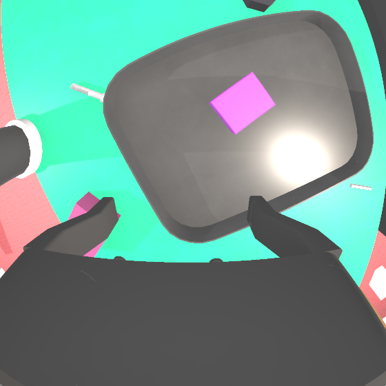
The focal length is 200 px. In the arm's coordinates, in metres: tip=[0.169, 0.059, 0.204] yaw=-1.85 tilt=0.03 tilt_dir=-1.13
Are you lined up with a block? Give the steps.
Block: at (242, 103)
Spot straight below the gripper: (184, 167)
Gap right in the picture ≈ 0.063 m
Gap up in the picture ≈ 0.076 m
Picture right, in the arm's axes = (cos(yaw), sin(yaw)) = (cos(-1.85), sin(-1.85)) = (-0.276, -0.961)
Picture up, in the arm's axes = (-sin(yaw), cos(yaw)) = (0.961, -0.276)
Move = gap right × picture right + gap up × picture up = 0.063 × (-0.276, -0.961) + 0.076 × (0.961, -0.276) = (0.056, -0.082) m
Target = tip + move = (0.169, 0.059) + (0.056, -0.082) = (0.225, -0.023) m
Length of the move = √(0.056² + (-0.082)²) = 0.099 m
Lined up (within 0.02 m)? 0.099 ≥ 0.02, so no
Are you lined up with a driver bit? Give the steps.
Driver bit: at (361, 186)
Spot straight below the gripper: (184, 167)
Gap right in the picture ≈ 0.295 m
Gap up in the picture ≈ -0.029 m
Picture right, in the arm's axes = (cos(yaw), sin(yaw)) = (cos(-1.85), sin(-1.85)) = (-0.276, -0.961)
Picture up, in the arm's axes = (-sin(yaw), cos(yaw)) = (0.961, -0.276)
Move = gap right × picture right + gap up × picture up = 0.295 × (-0.276, -0.961) + (-0.029) × (0.961, -0.276) = (-0.109, -0.275) m
Target = tip + move = (0.169, 0.059) + (-0.109, -0.275) = (0.060, -0.216) m
Length of the move = √((-0.109)² + (-0.275)²) = 0.296 m
Lined up (within 0.02 m)? 0.296 ≥ 0.02, so no
